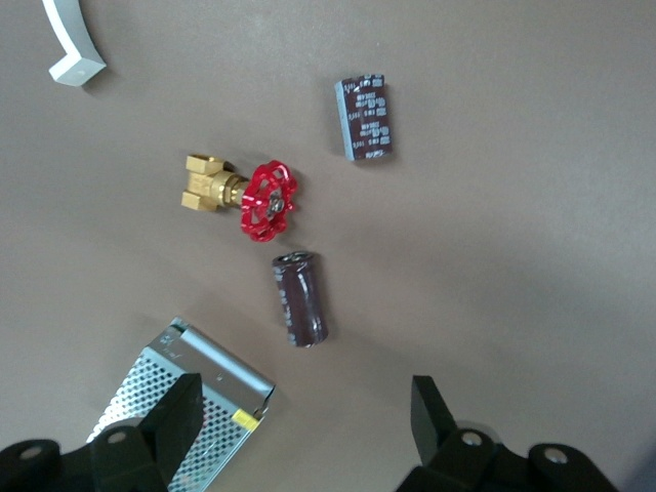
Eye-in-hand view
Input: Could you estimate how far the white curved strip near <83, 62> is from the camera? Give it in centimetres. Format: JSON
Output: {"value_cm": 25.0}
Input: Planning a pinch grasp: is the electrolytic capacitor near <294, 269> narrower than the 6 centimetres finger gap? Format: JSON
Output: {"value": true}
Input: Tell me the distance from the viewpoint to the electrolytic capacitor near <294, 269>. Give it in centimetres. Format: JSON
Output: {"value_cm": 26.3}
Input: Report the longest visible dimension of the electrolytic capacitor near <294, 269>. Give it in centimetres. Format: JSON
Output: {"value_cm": 6.5}
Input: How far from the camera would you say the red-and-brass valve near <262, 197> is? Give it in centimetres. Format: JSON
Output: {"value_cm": 23.6}
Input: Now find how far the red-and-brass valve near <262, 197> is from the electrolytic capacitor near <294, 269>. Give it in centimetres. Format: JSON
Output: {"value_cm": 5.4}
